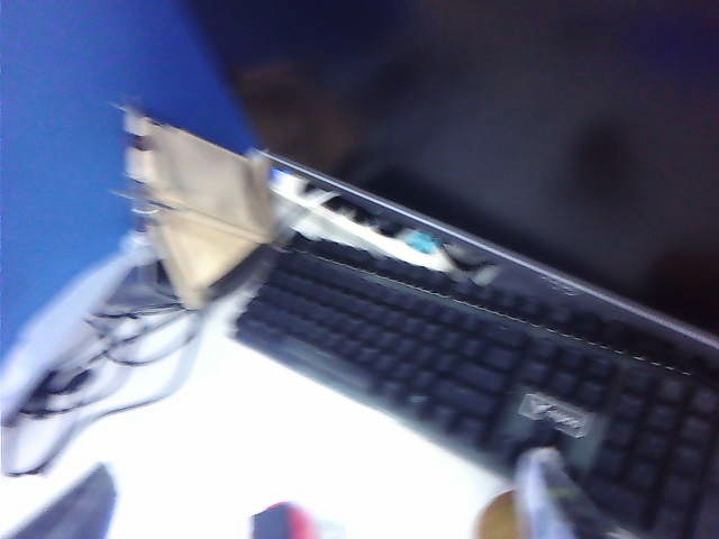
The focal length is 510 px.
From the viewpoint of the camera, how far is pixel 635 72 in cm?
18.3

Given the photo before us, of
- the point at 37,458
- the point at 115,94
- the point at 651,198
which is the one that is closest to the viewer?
the point at 651,198

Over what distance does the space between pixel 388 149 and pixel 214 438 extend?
32.0 cm

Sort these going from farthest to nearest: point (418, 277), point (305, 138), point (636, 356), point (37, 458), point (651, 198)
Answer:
point (37, 458) > point (418, 277) > point (305, 138) > point (636, 356) > point (651, 198)

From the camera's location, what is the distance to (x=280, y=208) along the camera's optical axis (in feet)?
2.01

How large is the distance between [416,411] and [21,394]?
0.44 meters

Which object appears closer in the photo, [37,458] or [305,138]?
[305,138]

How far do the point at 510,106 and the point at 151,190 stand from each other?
1.204ft

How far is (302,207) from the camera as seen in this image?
0.60 m

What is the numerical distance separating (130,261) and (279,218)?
0.591ft

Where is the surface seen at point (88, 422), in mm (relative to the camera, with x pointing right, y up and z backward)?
(-290, -162, -536)

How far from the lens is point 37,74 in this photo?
52.1 centimetres

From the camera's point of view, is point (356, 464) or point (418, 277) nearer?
point (356, 464)

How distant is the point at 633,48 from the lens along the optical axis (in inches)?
6.97

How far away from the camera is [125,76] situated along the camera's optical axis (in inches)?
23.19

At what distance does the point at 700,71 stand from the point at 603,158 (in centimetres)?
5.6

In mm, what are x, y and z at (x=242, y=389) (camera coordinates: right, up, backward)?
(-122, -119, -504)

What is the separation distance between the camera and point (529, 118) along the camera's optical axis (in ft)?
0.76

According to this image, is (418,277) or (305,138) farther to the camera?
(418,277)

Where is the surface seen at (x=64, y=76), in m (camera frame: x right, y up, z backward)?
(-0.318, 0.202, -0.541)

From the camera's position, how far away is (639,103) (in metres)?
0.19

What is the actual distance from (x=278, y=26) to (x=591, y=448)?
336 mm

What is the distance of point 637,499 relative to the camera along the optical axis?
31.5cm
